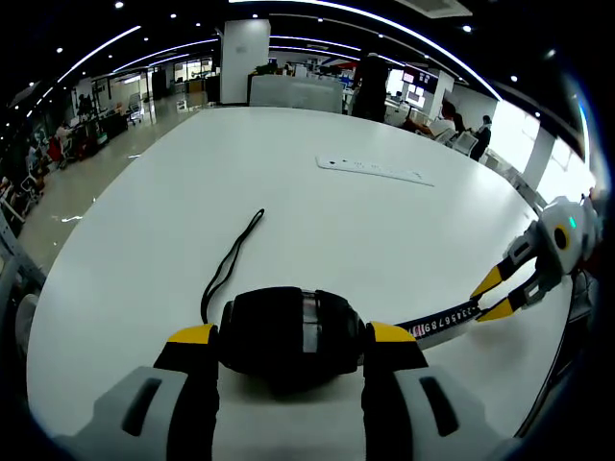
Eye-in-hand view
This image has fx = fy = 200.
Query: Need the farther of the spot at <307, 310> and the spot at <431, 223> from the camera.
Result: spot at <431, 223>
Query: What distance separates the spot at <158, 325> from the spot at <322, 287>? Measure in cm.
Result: 17.2
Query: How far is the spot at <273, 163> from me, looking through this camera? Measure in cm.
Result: 37.5
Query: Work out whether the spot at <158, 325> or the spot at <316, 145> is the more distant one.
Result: spot at <316, 145>
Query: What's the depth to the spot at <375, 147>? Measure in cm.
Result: 54.0
